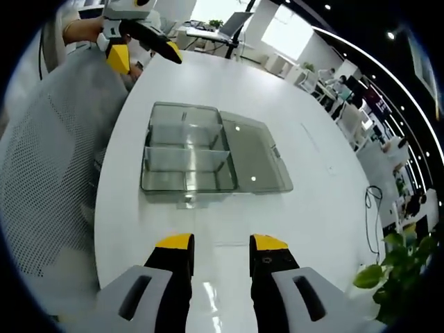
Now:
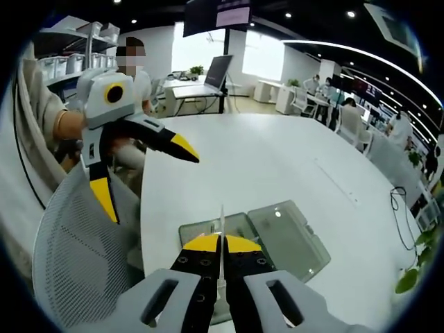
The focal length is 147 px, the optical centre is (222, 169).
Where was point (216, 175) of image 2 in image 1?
[203, 91]
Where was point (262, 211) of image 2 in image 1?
[234, 117]
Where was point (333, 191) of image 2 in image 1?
[310, 146]
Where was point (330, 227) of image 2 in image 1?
[299, 170]
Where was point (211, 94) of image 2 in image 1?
[221, 39]
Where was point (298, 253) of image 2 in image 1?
[260, 165]
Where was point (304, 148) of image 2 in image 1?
[293, 106]
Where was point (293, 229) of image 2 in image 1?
[259, 144]
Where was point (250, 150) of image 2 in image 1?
[241, 86]
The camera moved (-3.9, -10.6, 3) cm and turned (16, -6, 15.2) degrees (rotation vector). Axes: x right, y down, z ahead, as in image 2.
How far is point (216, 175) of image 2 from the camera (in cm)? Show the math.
Match in image 1: (203, 91)
Lens distortion: too large to triangulate
Estimated depth ~ 37.9 cm
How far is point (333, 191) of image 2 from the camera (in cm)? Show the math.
Match in image 1: (310, 146)
Lens distortion: too large to triangulate
Estimated depth ~ 35.8 cm
